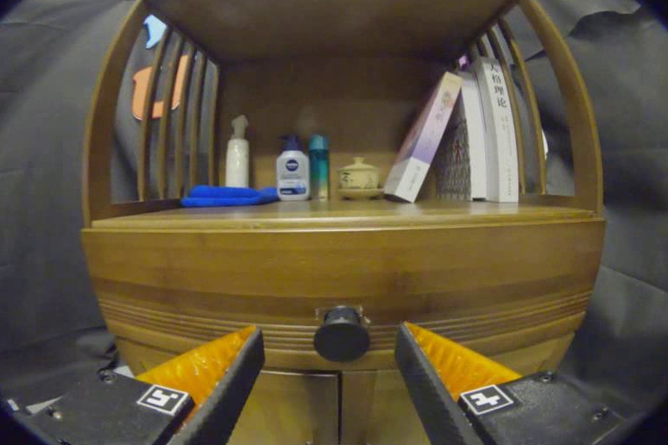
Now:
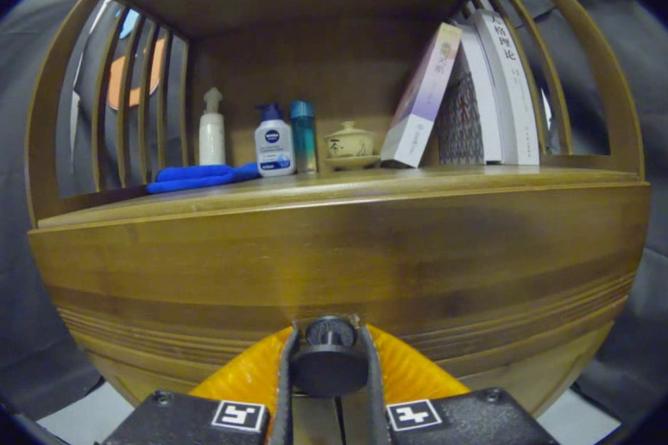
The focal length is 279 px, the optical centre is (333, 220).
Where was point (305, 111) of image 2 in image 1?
[322, 145]
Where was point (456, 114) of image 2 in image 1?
[452, 155]
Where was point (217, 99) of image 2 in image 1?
[243, 125]
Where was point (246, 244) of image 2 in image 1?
[290, 253]
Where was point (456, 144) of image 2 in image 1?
[450, 181]
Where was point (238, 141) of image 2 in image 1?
[260, 165]
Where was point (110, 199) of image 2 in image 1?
[152, 209]
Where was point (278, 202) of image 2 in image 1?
[314, 226]
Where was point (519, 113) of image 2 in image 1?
[504, 157]
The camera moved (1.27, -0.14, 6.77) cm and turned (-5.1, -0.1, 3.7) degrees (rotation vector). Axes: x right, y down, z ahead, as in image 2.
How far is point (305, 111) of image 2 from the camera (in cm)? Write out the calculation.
Same point in image 1: (322, 145)
Lens distortion: too large to triangulate
Depth ≈ 41.7 cm
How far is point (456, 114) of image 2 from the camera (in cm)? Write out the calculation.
Same point in image 1: (452, 155)
Lens distortion: too large to triangulate
Depth ≈ 35.4 cm
